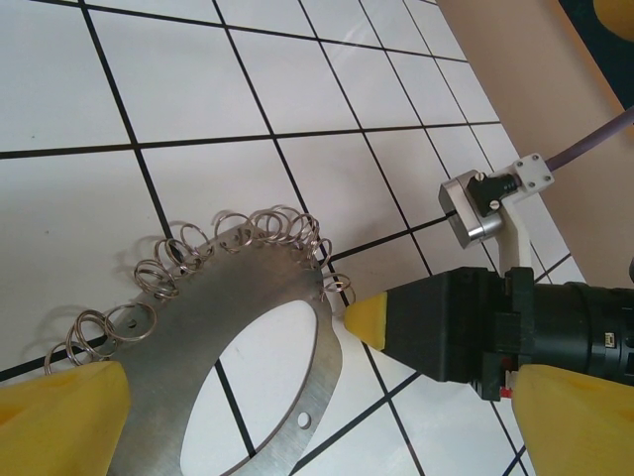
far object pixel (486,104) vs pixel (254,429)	pixel (486,104)
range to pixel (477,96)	53.0 cm
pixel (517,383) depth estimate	9.4 cm
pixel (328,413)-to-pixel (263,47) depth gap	8.8 cm
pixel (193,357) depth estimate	20.1 cm
